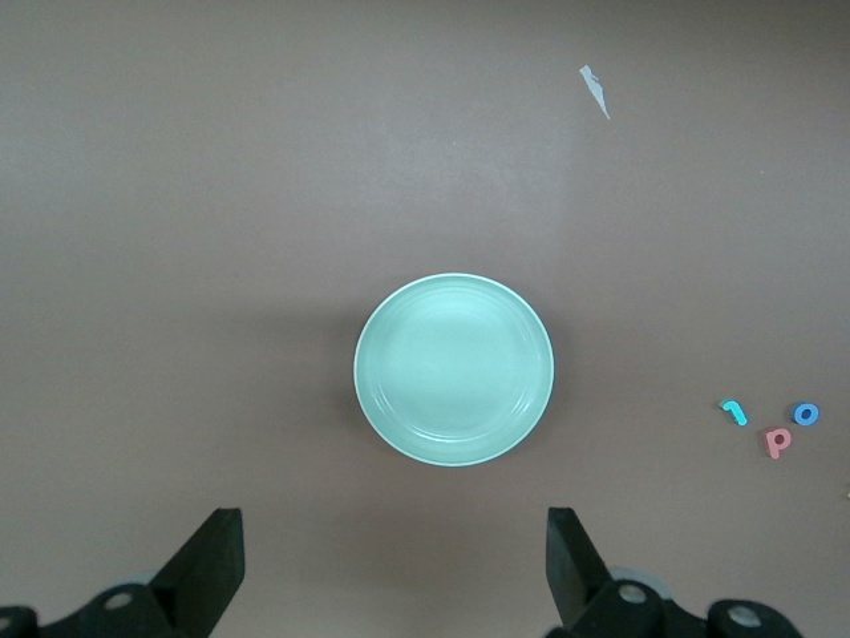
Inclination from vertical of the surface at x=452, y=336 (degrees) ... 89
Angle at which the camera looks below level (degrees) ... 80
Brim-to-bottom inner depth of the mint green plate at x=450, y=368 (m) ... 0.019
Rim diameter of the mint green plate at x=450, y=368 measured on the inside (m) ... 0.185
